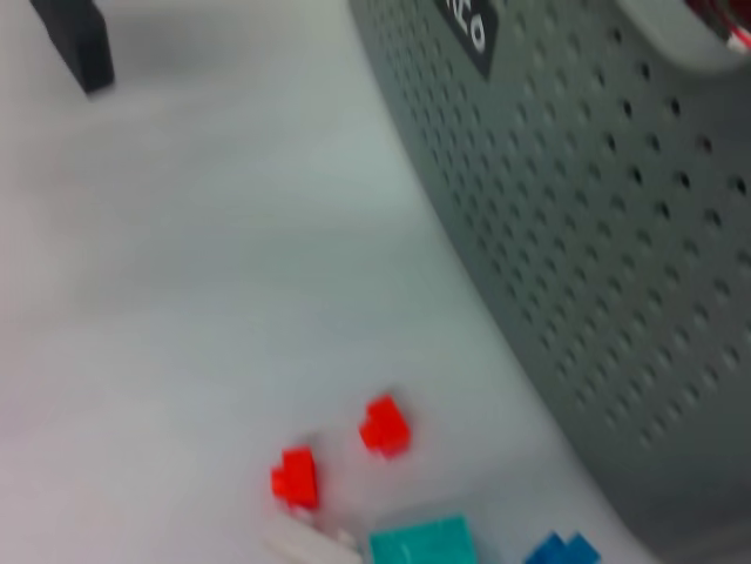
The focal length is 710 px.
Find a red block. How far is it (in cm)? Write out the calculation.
Position in the image: (385, 424)
Opposite edges: (370, 402), (397, 456)
Span in the image = sqrt((397 - 370)^2 + (456 - 402)^2) = 60 px
True span ≈ 2.1 cm
Depth = focal length * true span / span in the image = 710 * 2.1 / 60 = 24.9 cm
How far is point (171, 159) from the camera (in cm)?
31.2
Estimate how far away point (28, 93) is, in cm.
32.7
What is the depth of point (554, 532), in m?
0.24
